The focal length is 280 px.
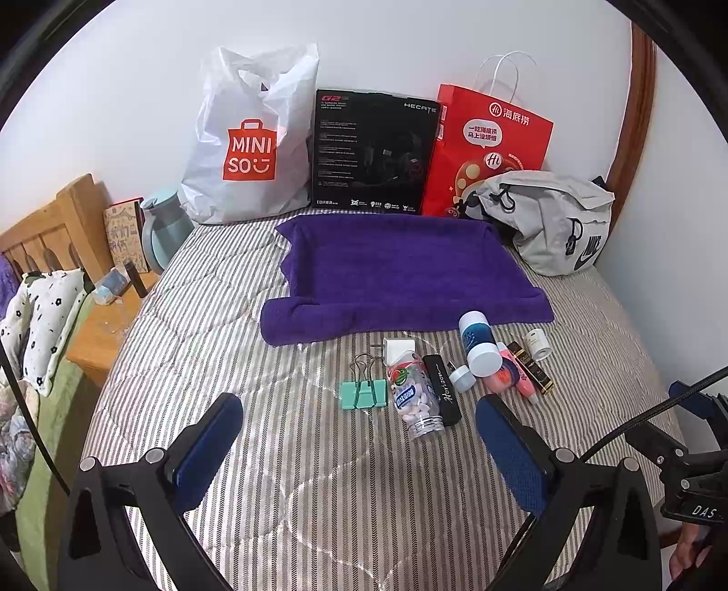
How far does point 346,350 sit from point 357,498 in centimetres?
15.3

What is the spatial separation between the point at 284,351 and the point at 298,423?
84mm

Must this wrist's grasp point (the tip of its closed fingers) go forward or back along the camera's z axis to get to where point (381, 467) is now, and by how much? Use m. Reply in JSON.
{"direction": "forward", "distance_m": 0.082}

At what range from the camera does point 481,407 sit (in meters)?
0.10

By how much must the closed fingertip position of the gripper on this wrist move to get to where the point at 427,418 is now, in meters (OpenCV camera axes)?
(0.057, 0.052, 0.088)

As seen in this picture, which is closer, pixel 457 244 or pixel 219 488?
pixel 219 488

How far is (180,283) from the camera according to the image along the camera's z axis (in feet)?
1.14

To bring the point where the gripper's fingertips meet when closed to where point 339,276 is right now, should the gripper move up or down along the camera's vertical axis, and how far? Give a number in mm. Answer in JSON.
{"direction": "up", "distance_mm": 87}

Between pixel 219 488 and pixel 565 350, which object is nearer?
pixel 219 488

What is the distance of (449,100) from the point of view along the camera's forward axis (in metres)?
0.34

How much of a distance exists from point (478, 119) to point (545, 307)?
12.72 inches

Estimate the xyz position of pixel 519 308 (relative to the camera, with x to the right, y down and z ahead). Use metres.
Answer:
(0.211, -0.008, 0.326)

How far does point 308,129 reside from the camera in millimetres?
379

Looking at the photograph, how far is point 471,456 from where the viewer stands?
22.0cm

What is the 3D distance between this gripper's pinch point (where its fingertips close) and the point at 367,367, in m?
0.15

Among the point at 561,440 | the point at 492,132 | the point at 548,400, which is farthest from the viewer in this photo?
the point at 492,132

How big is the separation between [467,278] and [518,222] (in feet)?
0.47

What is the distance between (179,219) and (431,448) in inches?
22.58

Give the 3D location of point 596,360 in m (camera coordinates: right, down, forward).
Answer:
(0.359, 0.069, 0.307)

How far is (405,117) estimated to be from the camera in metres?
0.38

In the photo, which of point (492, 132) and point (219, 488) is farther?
point (492, 132)

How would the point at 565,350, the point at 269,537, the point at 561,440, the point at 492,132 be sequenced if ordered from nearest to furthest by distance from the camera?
the point at 269,537, the point at 561,440, the point at 565,350, the point at 492,132

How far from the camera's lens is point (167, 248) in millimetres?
456

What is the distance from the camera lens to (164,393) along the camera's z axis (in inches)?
9.25

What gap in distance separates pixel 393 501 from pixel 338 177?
0.49m

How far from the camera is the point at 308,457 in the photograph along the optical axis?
0.21 meters

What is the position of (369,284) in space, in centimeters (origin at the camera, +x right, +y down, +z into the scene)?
(1.3, -4.0, 36.3)
